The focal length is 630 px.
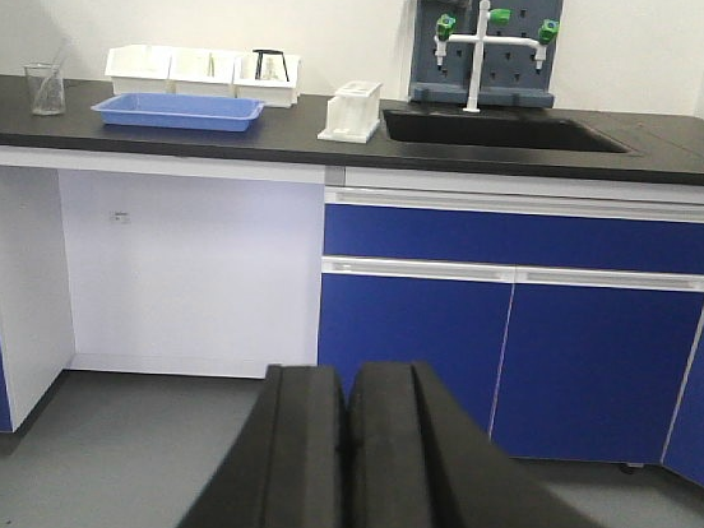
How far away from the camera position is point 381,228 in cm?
122.7

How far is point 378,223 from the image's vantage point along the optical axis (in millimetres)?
1222

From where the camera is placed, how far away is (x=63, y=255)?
160.3cm

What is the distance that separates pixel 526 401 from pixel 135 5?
1.456m

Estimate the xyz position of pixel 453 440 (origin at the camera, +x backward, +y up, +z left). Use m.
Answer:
(-0.090, -0.025, -0.014)

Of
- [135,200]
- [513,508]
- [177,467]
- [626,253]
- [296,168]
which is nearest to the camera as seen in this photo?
[513,508]

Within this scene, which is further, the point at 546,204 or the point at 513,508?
the point at 546,204

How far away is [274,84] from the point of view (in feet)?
5.062

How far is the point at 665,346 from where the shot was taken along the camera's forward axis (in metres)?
1.315

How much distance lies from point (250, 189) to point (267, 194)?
4.3cm

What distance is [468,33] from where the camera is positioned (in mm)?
1731

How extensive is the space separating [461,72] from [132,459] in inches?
51.97

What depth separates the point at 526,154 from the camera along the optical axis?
122.1 cm

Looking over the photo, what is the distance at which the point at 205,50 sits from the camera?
1.681 metres

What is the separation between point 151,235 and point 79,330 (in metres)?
0.353

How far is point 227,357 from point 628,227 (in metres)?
1.064

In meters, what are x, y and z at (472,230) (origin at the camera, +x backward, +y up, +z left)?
(-1.228, 0.065, -0.235)

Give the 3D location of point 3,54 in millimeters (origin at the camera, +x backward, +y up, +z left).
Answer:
(-1793, 603, 1000)

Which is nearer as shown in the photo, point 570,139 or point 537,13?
point 570,139

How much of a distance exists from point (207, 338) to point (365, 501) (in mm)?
1690

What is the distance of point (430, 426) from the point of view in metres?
0.094

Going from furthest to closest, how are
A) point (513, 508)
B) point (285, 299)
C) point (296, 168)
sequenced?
point (285, 299) → point (296, 168) → point (513, 508)

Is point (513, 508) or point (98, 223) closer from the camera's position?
point (513, 508)
